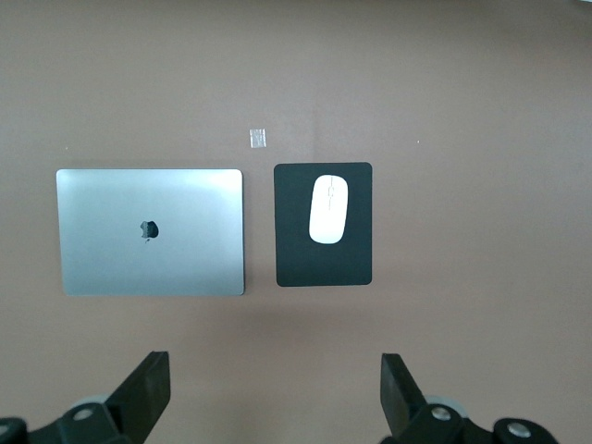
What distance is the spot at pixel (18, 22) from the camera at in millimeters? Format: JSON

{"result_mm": 563}

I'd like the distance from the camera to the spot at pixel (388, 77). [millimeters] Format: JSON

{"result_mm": 579}

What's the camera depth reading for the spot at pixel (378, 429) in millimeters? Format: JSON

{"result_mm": 642}

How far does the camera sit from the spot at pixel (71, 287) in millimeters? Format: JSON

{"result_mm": 600}

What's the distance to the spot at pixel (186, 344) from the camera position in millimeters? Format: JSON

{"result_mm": 620}

